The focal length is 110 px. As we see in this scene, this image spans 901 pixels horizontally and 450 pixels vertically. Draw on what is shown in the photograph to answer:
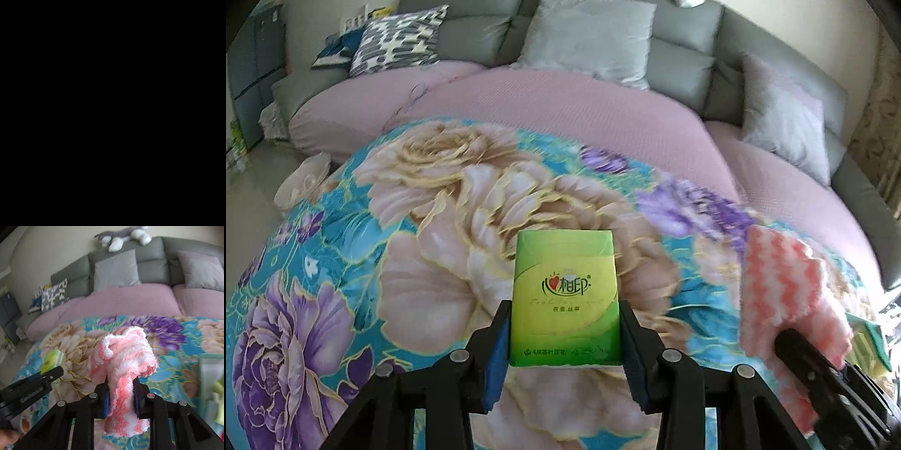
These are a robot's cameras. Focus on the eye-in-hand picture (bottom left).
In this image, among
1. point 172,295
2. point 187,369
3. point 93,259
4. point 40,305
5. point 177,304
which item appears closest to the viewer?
point 187,369

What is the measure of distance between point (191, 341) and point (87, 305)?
0.582 meters

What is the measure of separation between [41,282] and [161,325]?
2130 mm

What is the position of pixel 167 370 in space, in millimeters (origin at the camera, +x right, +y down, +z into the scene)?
(102, 60, 170)

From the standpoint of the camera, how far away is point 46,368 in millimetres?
164

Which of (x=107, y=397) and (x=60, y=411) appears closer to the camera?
(x=60, y=411)

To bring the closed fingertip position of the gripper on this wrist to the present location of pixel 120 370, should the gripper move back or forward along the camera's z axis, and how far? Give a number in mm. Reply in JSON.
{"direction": "back", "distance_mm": 28}

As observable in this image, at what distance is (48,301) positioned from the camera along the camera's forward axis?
1.009m

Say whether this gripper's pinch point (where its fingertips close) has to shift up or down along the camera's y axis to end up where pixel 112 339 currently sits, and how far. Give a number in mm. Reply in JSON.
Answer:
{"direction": "up", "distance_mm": 46}

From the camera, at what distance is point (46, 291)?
1.063 metres

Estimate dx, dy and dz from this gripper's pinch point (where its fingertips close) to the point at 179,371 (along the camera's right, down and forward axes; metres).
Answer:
(0.113, 0.012, 0.034)

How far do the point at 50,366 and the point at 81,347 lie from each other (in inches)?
5.61

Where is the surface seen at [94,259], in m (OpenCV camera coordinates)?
(-0.207, -0.856, 0.913)

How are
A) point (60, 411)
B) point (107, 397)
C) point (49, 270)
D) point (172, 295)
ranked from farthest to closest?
1. point (49, 270)
2. point (172, 295)
3. point (107, 397)
4. point (60, 411)

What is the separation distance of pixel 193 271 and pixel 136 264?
0.447 meters

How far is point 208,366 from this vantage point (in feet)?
0.439

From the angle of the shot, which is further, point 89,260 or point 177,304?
point 89,260

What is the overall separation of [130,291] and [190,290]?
0.363 meters

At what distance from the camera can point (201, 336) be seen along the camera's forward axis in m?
0.195

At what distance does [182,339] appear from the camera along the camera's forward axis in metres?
0.211

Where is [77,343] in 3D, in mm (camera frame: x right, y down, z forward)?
(-108, 15, 324)

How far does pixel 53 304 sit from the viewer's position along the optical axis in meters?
1.010

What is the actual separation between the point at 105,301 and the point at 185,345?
1.556ft

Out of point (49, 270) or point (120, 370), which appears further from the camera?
point (49, 270)

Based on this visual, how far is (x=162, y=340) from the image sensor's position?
0.232 metres

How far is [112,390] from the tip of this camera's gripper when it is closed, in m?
0.040

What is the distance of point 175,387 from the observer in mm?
141
